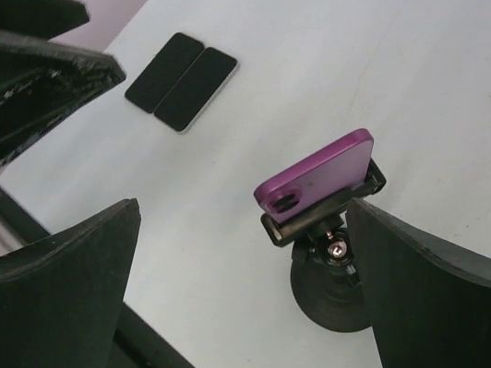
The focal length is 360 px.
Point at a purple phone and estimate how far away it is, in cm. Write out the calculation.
Position in the image: (338, 167)
Opposite edges: (263, 209), (372, 148)
Size in the image = √((372 - 263)² + (209 - 148)²) = 125 px
Physical size ≈ 7.2 cm
Depth = focal length · physical size / size in the image = 360 · 7.2 / 125 = 20.7 cm
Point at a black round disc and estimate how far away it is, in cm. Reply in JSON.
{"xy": [326, 296], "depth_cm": 38.9}
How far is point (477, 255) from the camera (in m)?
0.09
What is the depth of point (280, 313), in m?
0.41
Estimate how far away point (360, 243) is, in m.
0.13
